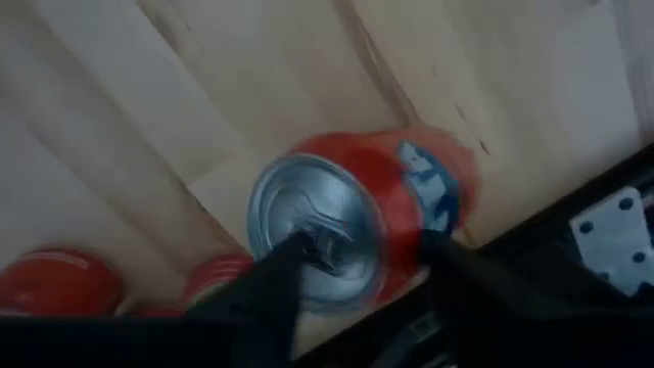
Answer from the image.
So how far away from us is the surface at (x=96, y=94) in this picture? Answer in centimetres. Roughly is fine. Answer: 18 cm.
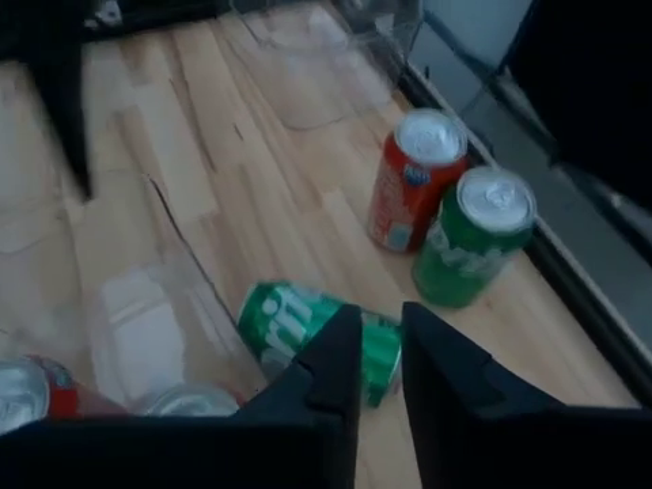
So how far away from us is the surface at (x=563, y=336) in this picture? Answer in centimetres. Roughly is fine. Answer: 38 cm.
